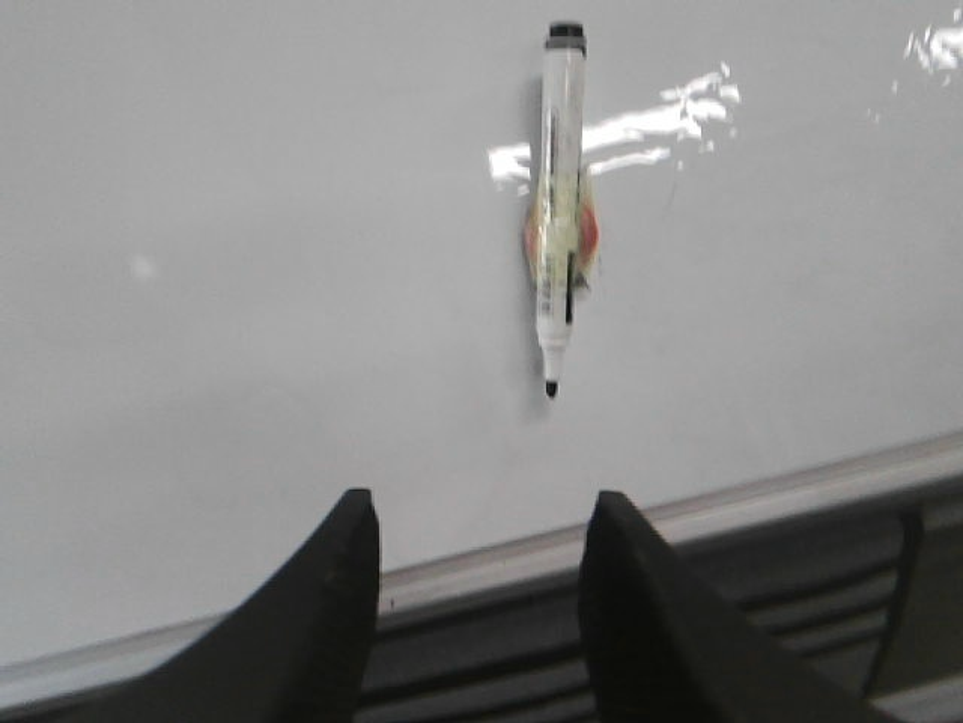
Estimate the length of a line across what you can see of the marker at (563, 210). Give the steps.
True span ~ 2.4 cm
Edges: (531, 210), (592, 210)
Span in pixels = 592 - 531 = 61 px
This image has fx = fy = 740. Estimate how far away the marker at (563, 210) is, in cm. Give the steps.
Depth = focal length * true span / span in pixels = 740 * 2.4 / 61 = 29.1 cm
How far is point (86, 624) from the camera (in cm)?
32.6
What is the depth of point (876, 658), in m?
0.531
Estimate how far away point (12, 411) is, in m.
0.308
